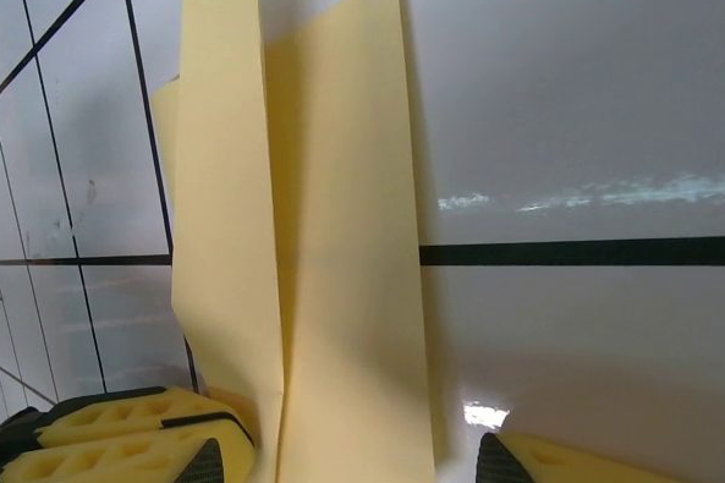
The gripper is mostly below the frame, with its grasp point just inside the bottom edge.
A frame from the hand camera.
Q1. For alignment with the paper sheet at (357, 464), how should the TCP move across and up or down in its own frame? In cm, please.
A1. Right: 0.2 centimeters and down: 2.2 centimeters

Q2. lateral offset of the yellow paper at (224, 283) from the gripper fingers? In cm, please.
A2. Left: 3.4 centimeters

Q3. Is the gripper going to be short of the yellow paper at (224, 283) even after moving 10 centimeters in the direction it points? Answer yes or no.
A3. No

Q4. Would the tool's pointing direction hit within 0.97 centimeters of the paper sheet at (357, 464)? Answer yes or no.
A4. No

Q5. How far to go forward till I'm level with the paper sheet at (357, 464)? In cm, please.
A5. Approx. 2.0 centimeters

